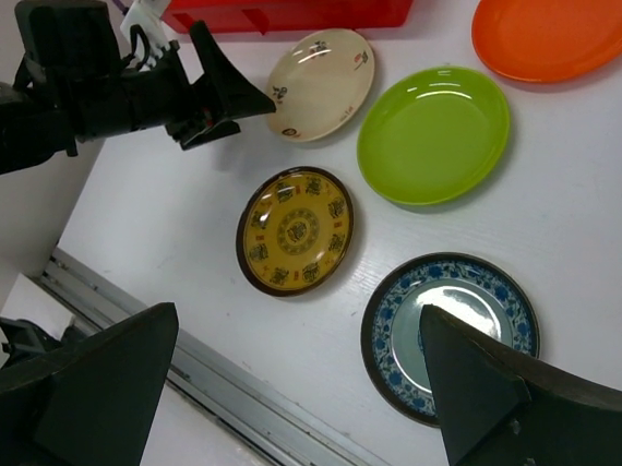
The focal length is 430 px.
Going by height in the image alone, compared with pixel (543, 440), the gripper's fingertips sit higher.
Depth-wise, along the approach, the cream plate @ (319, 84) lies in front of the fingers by 42.0 cm.
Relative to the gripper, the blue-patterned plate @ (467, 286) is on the right.
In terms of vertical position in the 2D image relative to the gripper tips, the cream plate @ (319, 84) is further up.
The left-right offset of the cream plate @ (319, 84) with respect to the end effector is 1.0 cm right.
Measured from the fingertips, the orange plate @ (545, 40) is 40.1 cm away.
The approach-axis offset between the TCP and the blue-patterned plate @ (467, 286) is 14.5 cm.
